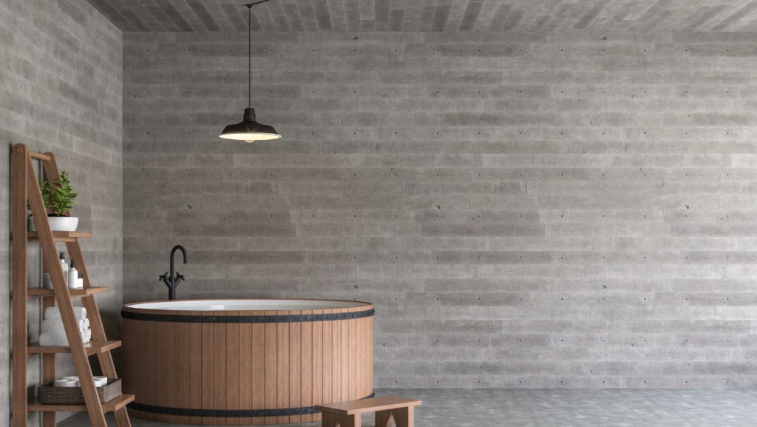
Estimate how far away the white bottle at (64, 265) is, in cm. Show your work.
Endpoints: (60, 252), (66, 283)
True size: about 21.6 cm
Size in the image = sqrt((66 - 60)^2 + (283 - 252)^2) = 32 px
Focal length: about 670 px
Depth = focal length * true size / size in the image = 670 * 21.6 / 32 = 452.3 cm
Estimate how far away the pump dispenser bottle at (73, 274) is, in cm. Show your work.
Endpoints: (72, 259), (72, 288)
True size: about 19.2 cm
Size in the image = 288 - 259 = 29 px
Depth = focal length * true size / size in the image = 670 * 19.2 / 29 = 443.6 cm
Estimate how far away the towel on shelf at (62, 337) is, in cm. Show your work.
Endpoints: (38, 340), (90, 336)
True size: about 33.0 cm
Size in the image = sqrt((90 - 38)^2 + (340 - 336)^2) = 52 px
Depth = focal length * true size / size in the image = 670 * 33.0 / 52 = 425.2 cm
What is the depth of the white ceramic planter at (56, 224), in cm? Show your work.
Endpoints: (27, 223), (77, 223)
True size: about 32.0 cm
Size in the image = 77 - 27 = 50 px
Depth = focal length * true size / size in the image = 670 * 32.0 / 50 = 428.8 cm
